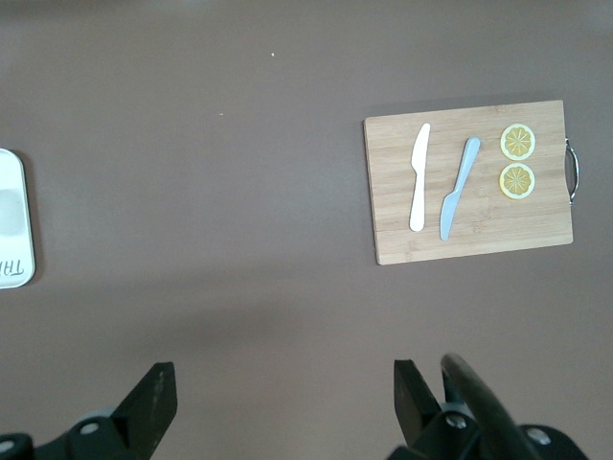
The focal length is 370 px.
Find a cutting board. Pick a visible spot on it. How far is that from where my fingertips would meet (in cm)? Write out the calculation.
Where the fingertips would meet: at (284, 366), depth ≈ 16.4 cm
Cutting board: at (492, 222), depth ≈ 60.1 cm
Forward = object depth − fingertip depth = 60.1 − 16.4 = 43.7 cm
Right of the fingertips ≈ 31.1 cm
Down from the fingertips ≈ -7.4 cm
Total distance = √(forward² + right² + down²) = √(43.7² + 31.1² + (-7.4)²) = 54.1 cm
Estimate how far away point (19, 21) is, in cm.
57.5
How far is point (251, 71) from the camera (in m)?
0.590
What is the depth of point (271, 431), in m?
0.615
